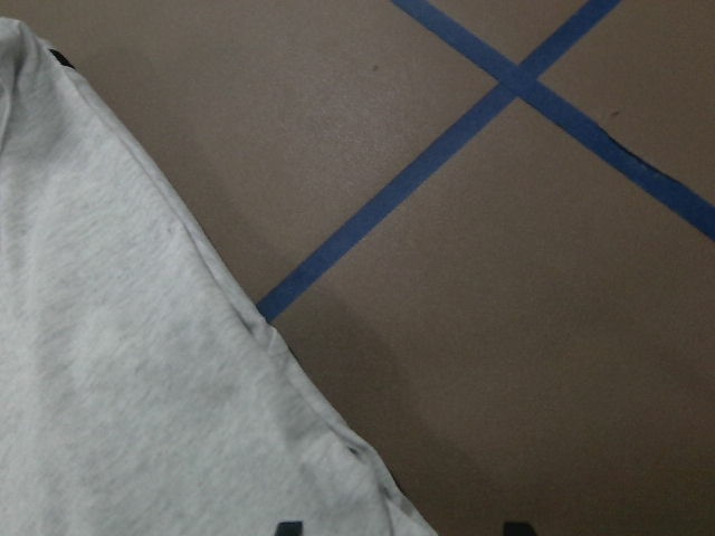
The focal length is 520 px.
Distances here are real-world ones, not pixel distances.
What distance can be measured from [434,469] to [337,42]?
7.44 inches

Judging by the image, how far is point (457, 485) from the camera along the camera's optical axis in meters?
0.17

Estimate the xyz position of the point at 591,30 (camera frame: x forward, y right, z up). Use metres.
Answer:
(0.209, 0.095, 0.096)

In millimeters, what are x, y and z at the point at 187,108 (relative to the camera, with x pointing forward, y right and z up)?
(253, -84, 77)

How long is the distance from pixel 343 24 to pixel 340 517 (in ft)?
0.69

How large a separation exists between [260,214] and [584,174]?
131 mm

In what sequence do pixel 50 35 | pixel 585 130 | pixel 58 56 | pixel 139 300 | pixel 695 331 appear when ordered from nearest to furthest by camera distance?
pixel 695 331
pixel 585 130
pixel 139 300
pixel 58 56
pixel 50 35

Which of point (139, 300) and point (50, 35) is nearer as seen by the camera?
point (139, 300)

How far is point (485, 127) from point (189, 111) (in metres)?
0.14

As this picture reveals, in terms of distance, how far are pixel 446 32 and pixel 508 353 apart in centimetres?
14.2

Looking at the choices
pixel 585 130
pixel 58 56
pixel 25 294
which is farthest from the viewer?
pixel 58 56

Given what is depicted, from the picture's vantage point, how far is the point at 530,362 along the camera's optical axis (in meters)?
0.18

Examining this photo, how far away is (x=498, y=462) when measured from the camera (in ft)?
0.56

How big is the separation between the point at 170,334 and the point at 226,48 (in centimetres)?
14.6

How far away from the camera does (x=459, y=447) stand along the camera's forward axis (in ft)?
0.57

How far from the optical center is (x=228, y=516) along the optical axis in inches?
7.31

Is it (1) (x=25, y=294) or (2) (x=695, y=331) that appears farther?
(1) (x=25, y=294)

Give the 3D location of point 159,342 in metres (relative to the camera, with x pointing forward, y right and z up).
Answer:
(0.209, -0.081, -0.031)

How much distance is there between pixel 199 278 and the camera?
0.690 ft

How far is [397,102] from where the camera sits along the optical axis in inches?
8.78

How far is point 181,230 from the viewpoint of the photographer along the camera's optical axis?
22.4 cm

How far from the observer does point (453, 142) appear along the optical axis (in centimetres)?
21.0

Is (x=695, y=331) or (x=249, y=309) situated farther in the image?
(x=249, y=309)
